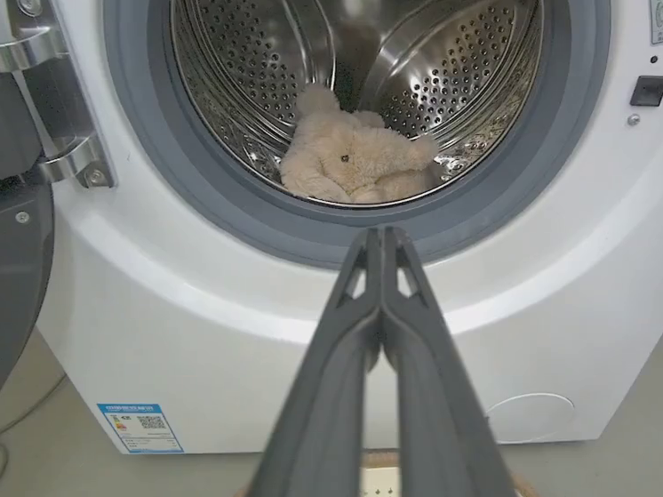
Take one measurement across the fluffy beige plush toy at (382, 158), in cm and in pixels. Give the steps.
True size ≈ 16.6 cm
Edge pixels: (294, 136), (435, 172)
Size in the image = √((435 - 294)² + (172 - 136)²) = 146 px
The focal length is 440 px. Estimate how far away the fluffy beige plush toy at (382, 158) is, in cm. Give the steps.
Distance from the camera = focal length × true size / size in the image = 440 × 16.6 / 146 = 50.0 cm
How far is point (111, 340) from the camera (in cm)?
40.8
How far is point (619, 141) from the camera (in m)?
0.334
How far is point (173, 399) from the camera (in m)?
0.464
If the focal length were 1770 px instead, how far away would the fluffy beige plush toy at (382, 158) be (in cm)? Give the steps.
Distance from the camera = focal length × true size / size in the image = 1770 × 16.6 / 146 = 201.2 cm
